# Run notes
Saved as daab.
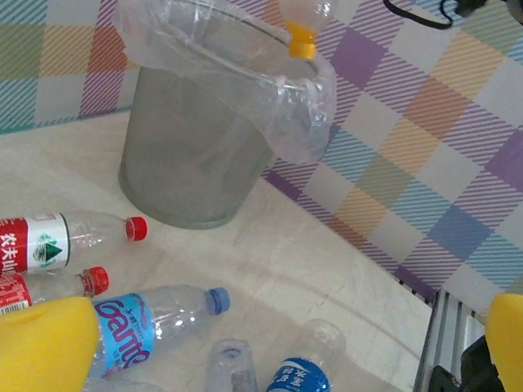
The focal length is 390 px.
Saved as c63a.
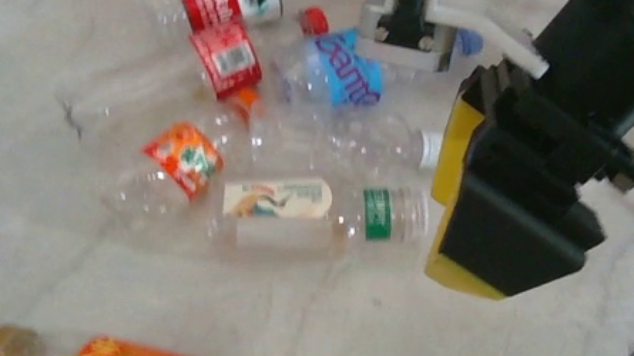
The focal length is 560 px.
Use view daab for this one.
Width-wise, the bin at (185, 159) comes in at 11.0 inches.
